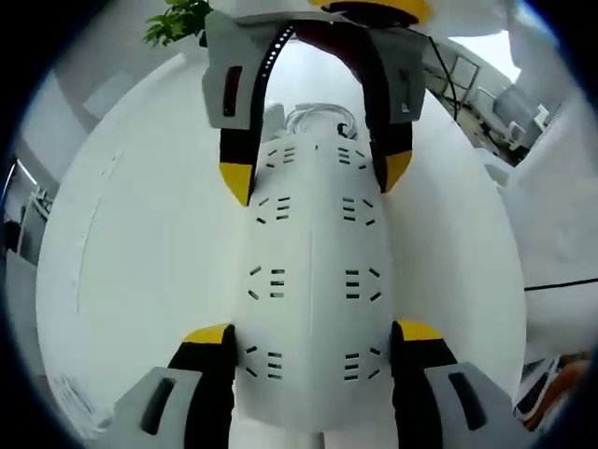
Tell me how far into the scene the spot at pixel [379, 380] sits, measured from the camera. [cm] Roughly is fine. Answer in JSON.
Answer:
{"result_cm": 8}
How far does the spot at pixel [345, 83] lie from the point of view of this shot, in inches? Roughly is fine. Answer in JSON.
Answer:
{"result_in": 9}
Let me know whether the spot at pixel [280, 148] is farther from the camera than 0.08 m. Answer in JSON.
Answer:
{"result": true}
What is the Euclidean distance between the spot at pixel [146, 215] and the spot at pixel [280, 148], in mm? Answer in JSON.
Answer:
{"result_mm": 154}
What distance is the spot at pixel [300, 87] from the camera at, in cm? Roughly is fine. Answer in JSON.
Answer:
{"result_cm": 23}
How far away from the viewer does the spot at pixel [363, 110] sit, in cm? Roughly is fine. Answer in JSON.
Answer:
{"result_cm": 20}
